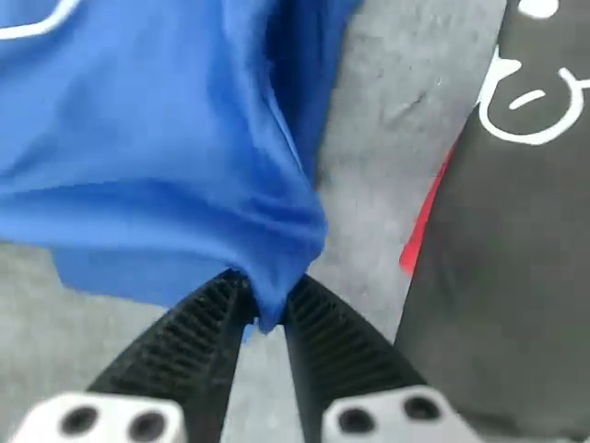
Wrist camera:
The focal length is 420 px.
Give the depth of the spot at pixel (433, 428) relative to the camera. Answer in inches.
I'd say 2.9 in.
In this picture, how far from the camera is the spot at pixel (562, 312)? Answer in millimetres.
It's about 141 mm away.
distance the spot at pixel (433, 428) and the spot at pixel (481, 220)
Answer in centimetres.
It's about 9.3 cm.
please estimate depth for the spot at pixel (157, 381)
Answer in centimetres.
The depth is 8.5 cm.
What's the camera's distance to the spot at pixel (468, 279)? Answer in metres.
It's roughly 0.149 m from the lens.
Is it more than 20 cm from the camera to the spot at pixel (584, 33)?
No.
